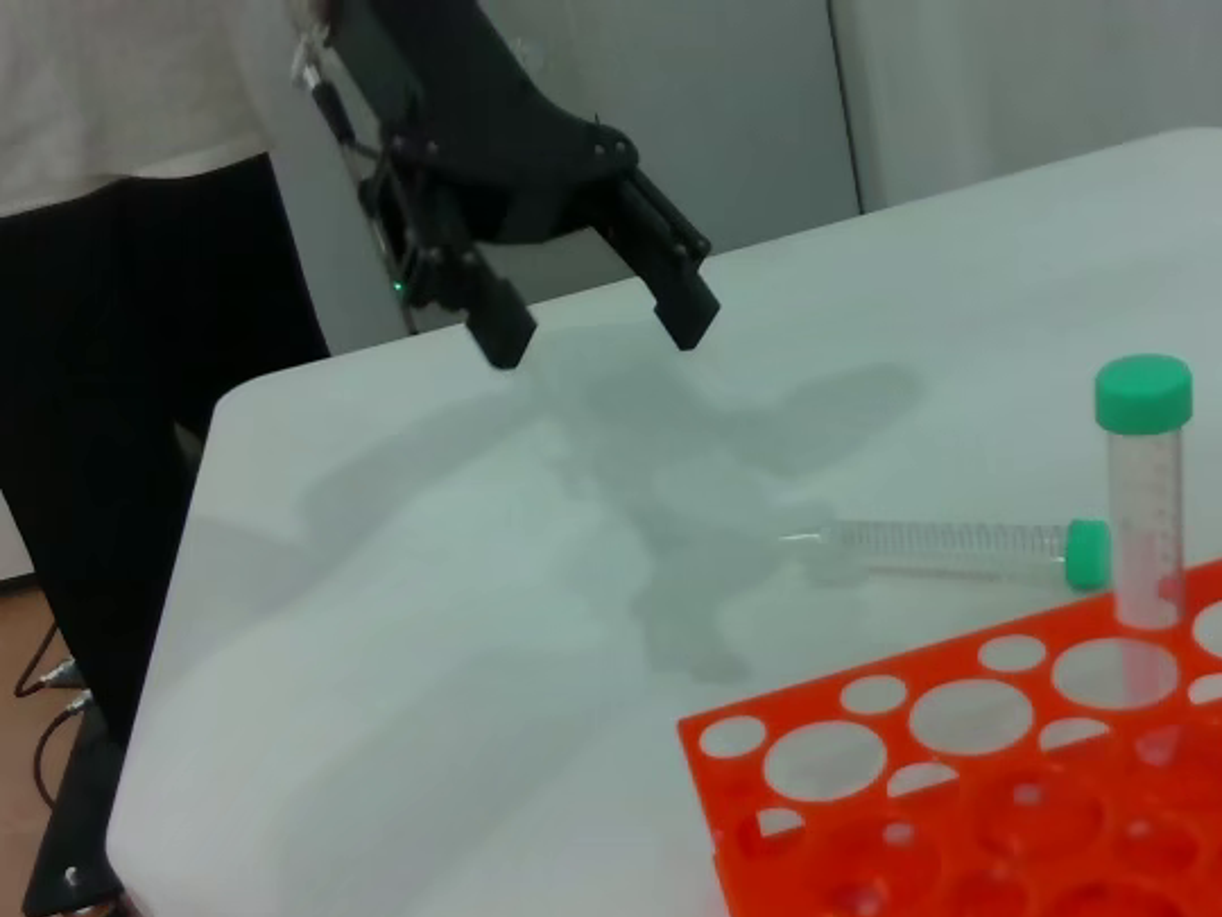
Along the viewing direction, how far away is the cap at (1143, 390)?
It's 30.8 centimetres away.
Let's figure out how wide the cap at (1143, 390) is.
That'd be about 2.0 centimetres.
